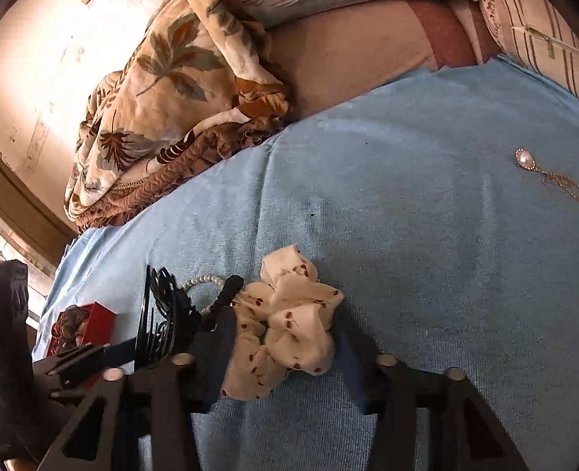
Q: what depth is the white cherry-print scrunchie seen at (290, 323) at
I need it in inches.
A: 4.1
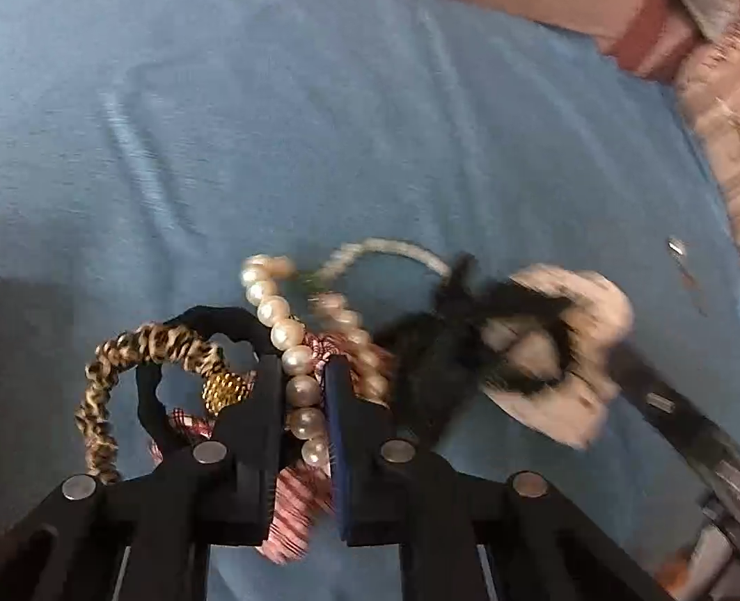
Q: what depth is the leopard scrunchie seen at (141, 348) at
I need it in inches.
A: 4.3
